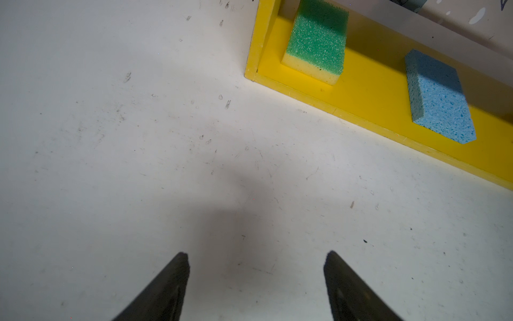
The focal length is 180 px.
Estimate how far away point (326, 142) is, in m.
0.200
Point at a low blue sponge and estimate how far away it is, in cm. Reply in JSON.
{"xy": [439, 105], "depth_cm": 22.6}
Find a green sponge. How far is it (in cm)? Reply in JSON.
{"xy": [314, 54], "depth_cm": 19.9}
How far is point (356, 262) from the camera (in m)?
0.160
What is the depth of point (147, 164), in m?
0.151
